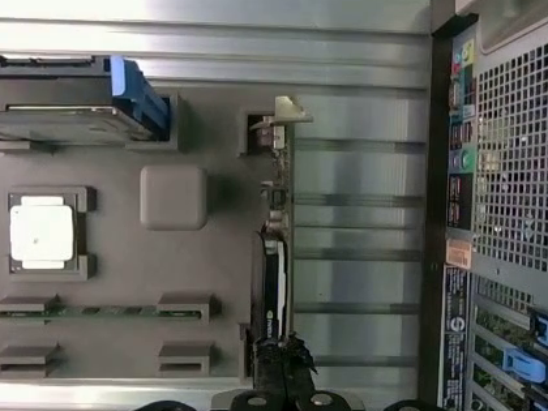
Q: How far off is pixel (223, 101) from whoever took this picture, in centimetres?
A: 36.4 cm
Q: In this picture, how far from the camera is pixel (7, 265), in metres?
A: 0.343 m
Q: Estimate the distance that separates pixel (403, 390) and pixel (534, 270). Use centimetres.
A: 16.6 cm
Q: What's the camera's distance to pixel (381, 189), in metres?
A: 0.378 m
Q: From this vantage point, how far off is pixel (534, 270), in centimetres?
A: 25.8 cm
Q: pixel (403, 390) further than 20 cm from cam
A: yes
